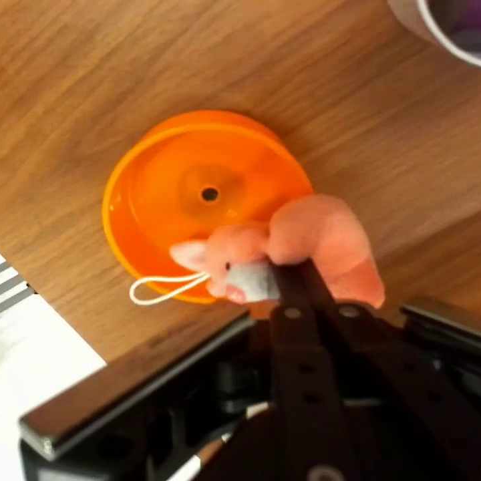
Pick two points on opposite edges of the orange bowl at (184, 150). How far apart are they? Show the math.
Actual size ~ 8.4 cm
Edge pixels: (107, 239), (275, 134)
Size in pixels = sqrt((275 - 107)**2 + (239 - 134)**2) = 198 px
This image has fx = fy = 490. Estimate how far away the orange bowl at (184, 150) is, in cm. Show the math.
Depth = focal length * actual size / size in pixels = 490 * 8.4 / 198 = 20.8 cm
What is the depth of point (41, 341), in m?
1.30
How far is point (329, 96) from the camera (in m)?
0.20
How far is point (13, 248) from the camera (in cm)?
26.4
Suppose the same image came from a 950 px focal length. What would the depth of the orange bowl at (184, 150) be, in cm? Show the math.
Depth = focal length * actual size / size in pixels = 950 * 8.4 / 198 = 40.3 cm
